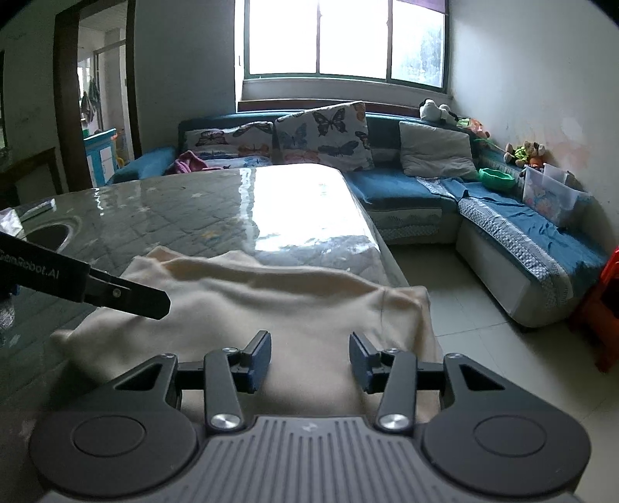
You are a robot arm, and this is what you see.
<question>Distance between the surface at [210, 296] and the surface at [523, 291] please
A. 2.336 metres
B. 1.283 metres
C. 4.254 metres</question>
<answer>B</answer>
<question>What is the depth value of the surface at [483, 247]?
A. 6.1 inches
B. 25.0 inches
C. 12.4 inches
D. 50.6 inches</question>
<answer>D</answer>
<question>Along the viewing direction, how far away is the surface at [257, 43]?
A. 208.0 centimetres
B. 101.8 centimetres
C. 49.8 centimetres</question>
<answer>A</answer>
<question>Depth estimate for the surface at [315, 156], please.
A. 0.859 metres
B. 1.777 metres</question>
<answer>B</answer>
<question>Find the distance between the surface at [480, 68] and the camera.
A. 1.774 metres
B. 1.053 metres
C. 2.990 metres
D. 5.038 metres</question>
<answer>A</answer>
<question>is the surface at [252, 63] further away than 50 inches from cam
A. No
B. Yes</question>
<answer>B</answer>
